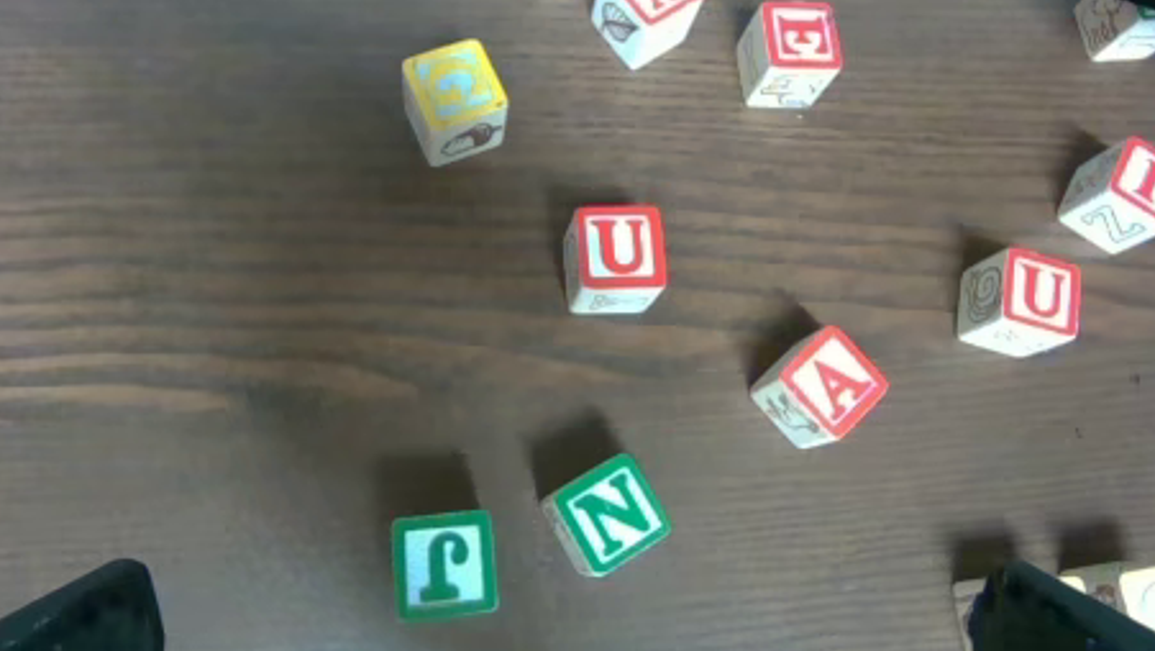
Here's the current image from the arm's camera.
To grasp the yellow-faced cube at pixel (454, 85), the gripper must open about 3.5 cm.
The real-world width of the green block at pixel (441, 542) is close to 2.9 cm.
